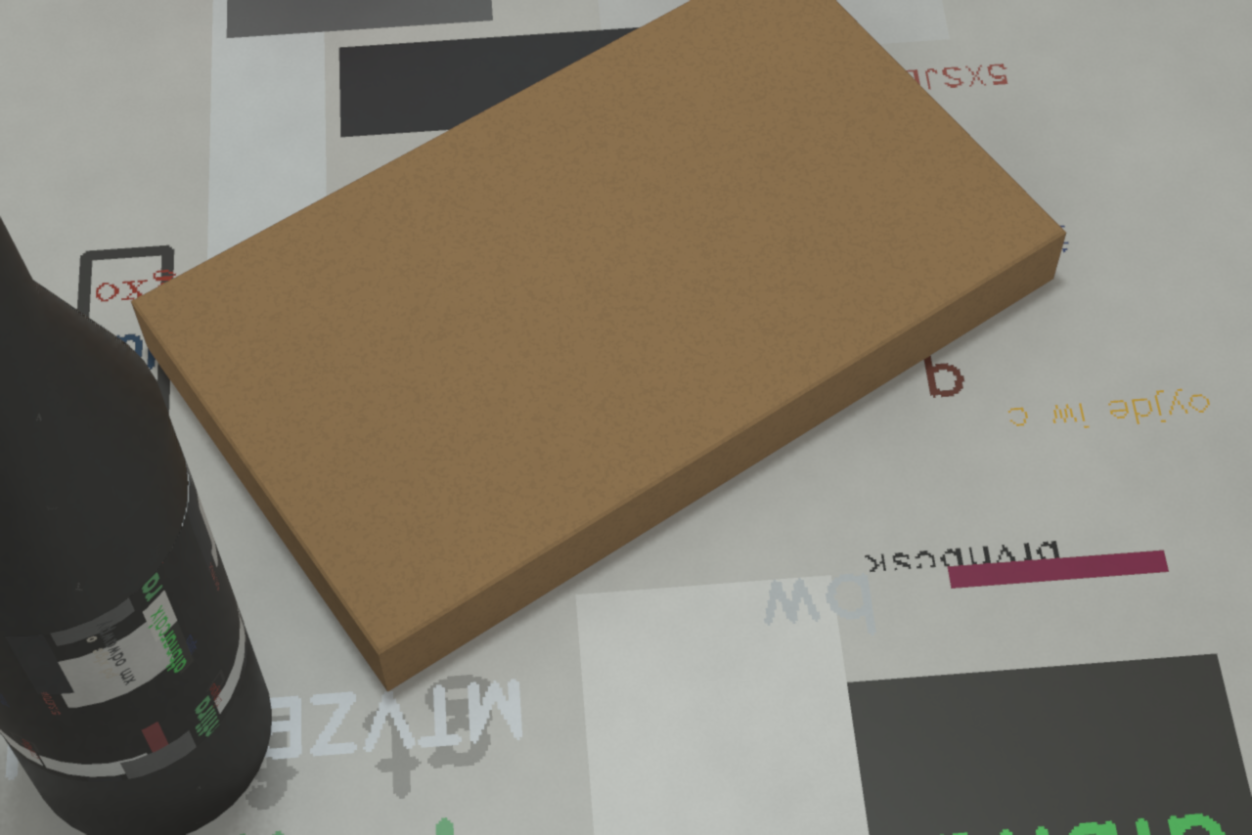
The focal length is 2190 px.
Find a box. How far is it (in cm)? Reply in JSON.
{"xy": [589, 311], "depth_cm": 57.1}
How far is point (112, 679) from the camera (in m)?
0.446
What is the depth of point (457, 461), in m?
0.548
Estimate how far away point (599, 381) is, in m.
0.559
